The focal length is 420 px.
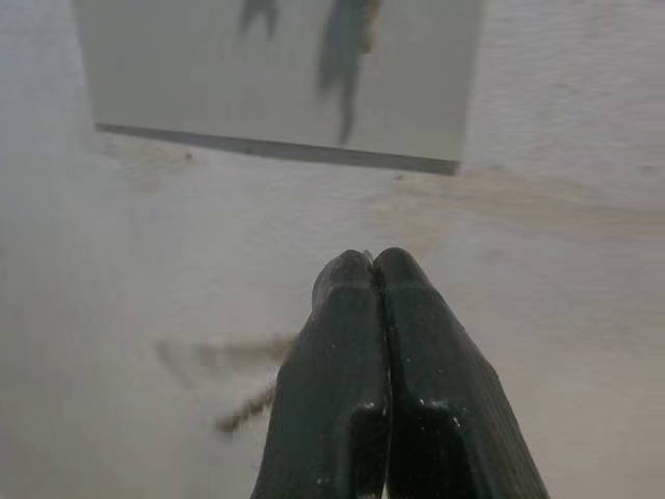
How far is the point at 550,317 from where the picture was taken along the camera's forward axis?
0.900 ft

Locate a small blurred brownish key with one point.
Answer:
(249, 409)

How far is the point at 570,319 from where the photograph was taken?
0.887 ft

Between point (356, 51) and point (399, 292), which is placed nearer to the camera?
point (399, 292)

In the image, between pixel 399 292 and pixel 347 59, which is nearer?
pixel 399 292

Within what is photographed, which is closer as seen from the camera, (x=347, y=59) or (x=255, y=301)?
(x=347, y=59)

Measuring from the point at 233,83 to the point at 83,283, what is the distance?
0.931 feet

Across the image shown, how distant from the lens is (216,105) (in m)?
0.30

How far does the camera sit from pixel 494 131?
0.24m

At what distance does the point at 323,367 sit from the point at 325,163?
23.7 cm

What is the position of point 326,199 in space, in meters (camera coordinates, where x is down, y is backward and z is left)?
(-0.032, -0.298, 0.004)

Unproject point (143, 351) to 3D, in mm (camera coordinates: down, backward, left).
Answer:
(113, -444, 199)

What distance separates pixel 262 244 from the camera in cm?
33.6

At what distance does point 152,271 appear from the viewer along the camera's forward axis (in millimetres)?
392

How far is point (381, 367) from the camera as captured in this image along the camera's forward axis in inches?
2.44

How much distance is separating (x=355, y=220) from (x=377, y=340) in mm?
234

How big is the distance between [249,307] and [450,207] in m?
0.19

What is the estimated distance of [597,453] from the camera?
11.90 inches
